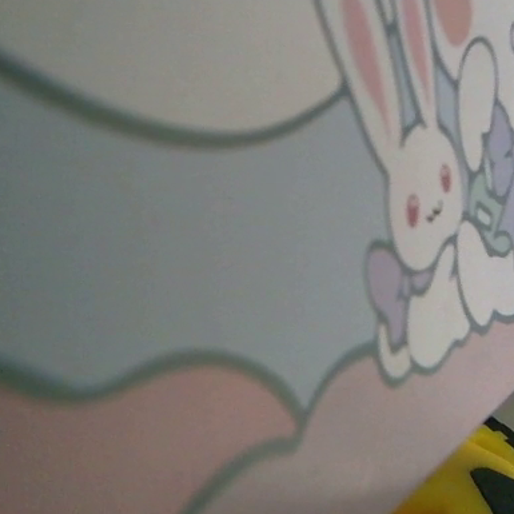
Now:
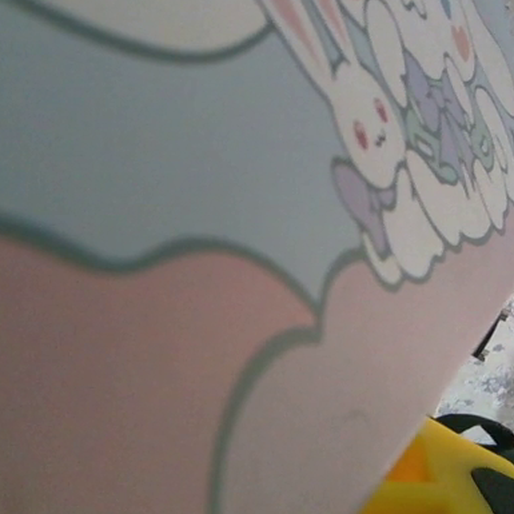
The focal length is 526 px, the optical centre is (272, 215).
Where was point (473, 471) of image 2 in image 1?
on the gripper
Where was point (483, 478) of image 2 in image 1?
on the gripper
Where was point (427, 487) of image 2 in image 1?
on the gripper
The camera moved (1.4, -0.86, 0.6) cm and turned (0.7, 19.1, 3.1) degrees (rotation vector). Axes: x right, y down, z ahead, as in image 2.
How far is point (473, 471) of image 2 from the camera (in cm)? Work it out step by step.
In image 1: it moves with the camera, so can't triangulate
Depth by eye: about 6.1 cm
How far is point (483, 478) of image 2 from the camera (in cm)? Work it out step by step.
In image 1: it moves with the camera, so can't triangulate
Depth by eye: about 6.0 cm
